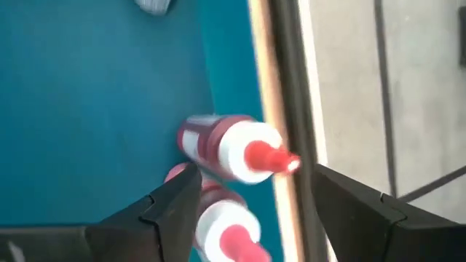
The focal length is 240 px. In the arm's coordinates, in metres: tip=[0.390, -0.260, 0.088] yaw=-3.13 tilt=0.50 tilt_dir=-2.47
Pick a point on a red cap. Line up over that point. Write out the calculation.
Red cap: pixel (266, 159)
Going straight down, the gripper lands at: (256, 172)
Offset right in the picture: about 0.001 m
Offset up in the picture: about 0.008 m
Picture right, in the arm's axes = (cos(yaw), sin(yaw)) = (cos(-3.13), sin(-3.13)) = (-1.000, -0.012)
Picture up, in the arm's axes = (-sin(yaw), cos(yaw)) = (0.012, -1.000)
Move = offset right * picture right + offset up * picture up = 0.001 * (-1.000, -0.012) + 0.008 * (0.012, -1.000) = (-0.001, -0.008) m
Target = tip + move = (0.390, -0.260) + (-0.001, -0.008) = (0.389, -0.268) m
Length of the move = sqrt((-0.001)^2 + (-0.008)^2) = 0.008 m
Already lined up (within 0.02 m)? 0.008 < 0.02, so yes
